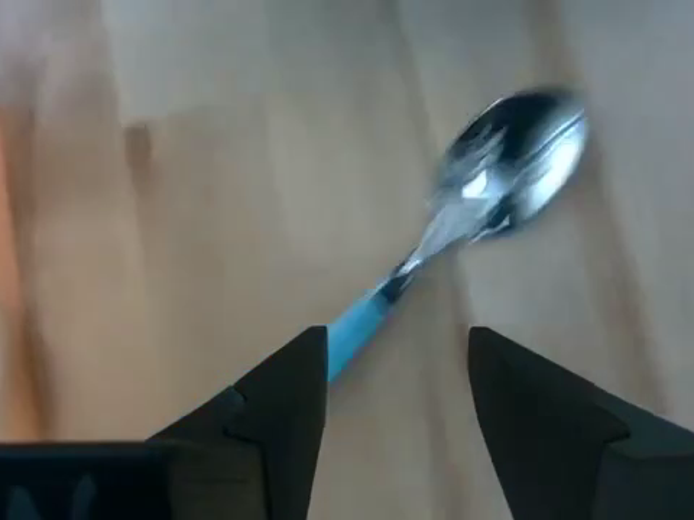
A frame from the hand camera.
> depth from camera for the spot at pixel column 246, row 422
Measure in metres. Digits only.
0.063
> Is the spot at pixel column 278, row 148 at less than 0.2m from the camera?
Yes
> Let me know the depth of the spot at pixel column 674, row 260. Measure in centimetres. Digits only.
11.6
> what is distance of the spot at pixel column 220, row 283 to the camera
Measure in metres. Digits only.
0.131
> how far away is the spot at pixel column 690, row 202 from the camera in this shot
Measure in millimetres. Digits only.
116
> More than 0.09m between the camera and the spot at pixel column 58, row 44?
Yes
